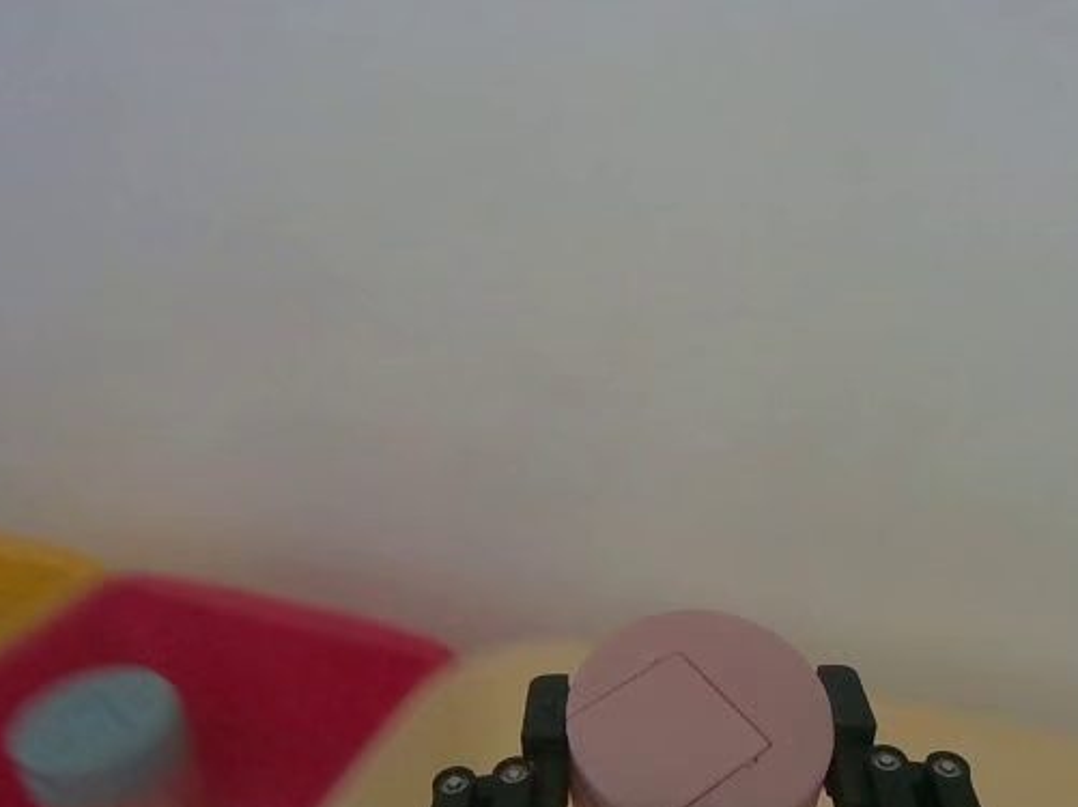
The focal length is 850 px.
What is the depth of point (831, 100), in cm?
28.8
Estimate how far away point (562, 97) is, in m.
0.312
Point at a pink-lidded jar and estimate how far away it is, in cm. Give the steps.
Location: (691, 767)
Edge pixels: (569, 748), (834, 739)
Apparent size = √((834 − 569)² + (748 − 739)²) = 265 px
True size ≈ 4.6 cm
Depth = focal length × true size ÷ apparent size = 850 × 4.6 ÷ 265 = 14.8 cm
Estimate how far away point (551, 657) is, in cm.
35.8
